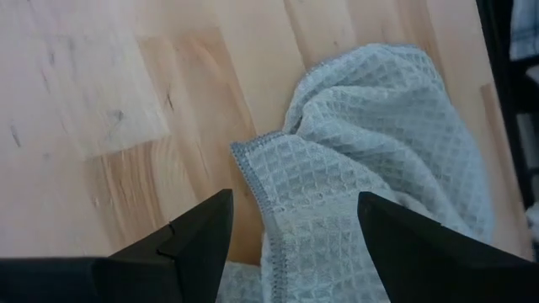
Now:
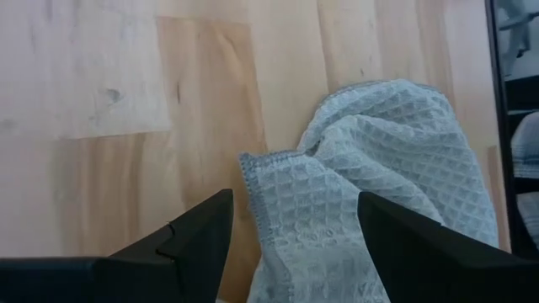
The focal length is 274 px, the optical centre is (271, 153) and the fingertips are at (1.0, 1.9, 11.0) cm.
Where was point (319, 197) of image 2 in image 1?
[305, 168]
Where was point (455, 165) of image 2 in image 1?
[433, 115]
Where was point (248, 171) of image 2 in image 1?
[240, 157]
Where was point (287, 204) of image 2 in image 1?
[278, 178]
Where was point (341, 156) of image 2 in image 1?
[320, 129]
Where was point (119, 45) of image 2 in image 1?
[113, 72]
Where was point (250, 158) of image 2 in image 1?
[239, 146]
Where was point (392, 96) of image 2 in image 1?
[362, 63]
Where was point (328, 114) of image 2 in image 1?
[305, 92]
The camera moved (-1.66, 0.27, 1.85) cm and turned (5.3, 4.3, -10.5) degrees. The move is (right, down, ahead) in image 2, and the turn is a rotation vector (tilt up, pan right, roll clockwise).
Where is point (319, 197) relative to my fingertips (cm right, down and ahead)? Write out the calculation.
Match in image 1: (305, 168)
Lens distortion: small
Without the rotation = (305, 168) rotated by (-5.3, -4.3, 10.5) degrees = (279, 197)
Shift in x = 279 − 319 = -40 px
Pixels from centre = 279 − 271 = 8 px
Depth = (focal length × move right − pixels from centre × move ahead) / shift = (274 × (-1.66) − 8 × 1.85) / (-40) = (-454.84 − 14.8) / (-40) = -469.64 / (-40) = 11.7 cm
Right of the camera = (x − centre x) × depth / focal length = (319 − 271) × 11.7 / 274 = 2.0 cm
Down from the camera = (y − centre y) × depth / focal length = (197 − 153) × 11.7 / 274 = 1.9 cm
Offset = (right, down, depth) − fingertips = (2.0, 1.9, 11.7) − (1.0, 1.9, 11.0) = (1.0, 0.0, 0.7) cm
Would closing now pinch that exact spot? maybe
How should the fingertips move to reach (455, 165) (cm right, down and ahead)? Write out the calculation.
Match in image 1: (433, 115)
Lens distortion: small
Without the rotation = (433, 115) rotated by (-5.3, -4.3, 10.5) degrees = (408, 168)
Shift in x = 408 − 455 = -47 px
Pixels from centre = 408 − 271 = 137 px
Depth = (focal length × move right − pixels from centre × move ahead) / shift = (274 × (-1.66) − 137 × 1.85) / (-47) = (-454.84 − 253.45) / (-47) = -708.29 / (-47) = 15.1 cm
Right of the camera = (x − centre x) × depth / focal length = (455 − 271) × 15.1 / 274 = 10.1 cm
Down from the camera = (y − centre y) × depth / focal length = (165 − 153) × 15.1 / 274 = 0.7 cm
Offset = (right, down, depth) − fingertips = (10.1, 0.7, 15.1) − (1.0, 1.9, 11.0) = (9.1, -1.2, 4.1) cm
Would closing now pinch that exact spot? no
